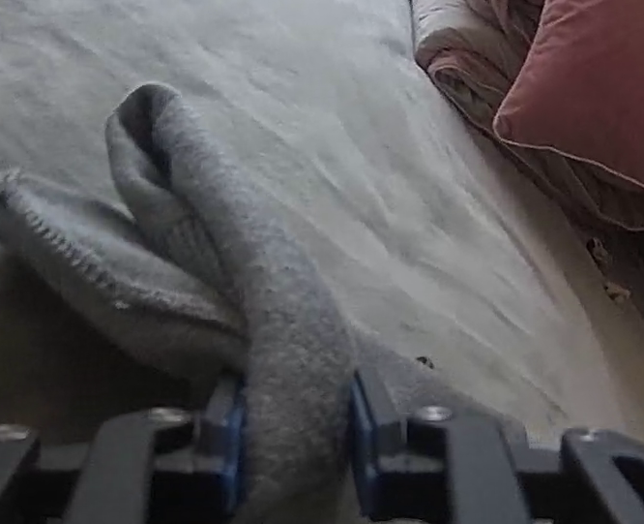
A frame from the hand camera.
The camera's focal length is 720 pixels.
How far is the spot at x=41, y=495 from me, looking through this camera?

around 0.086 meters

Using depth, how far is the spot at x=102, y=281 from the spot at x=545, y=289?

around 0.575 meters

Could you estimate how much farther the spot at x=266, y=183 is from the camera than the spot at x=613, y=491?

around 0.313 meters

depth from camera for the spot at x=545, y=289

around 0.674 meters

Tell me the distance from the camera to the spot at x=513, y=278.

around 0.618 meters

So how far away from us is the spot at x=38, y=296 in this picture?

around 0.218 meters

